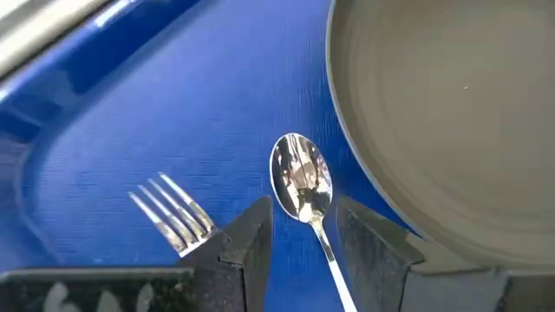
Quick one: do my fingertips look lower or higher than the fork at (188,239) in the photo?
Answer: Higher.
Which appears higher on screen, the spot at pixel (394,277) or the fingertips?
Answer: The fingertips.
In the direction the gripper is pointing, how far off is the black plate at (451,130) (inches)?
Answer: 3.7
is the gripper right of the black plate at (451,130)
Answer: No.
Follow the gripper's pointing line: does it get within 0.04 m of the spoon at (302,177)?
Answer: Yes.
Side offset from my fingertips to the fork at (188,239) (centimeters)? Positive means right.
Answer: -6.9
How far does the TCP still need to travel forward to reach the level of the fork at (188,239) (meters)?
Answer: 0.054
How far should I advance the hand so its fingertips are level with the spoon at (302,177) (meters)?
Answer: 0.065
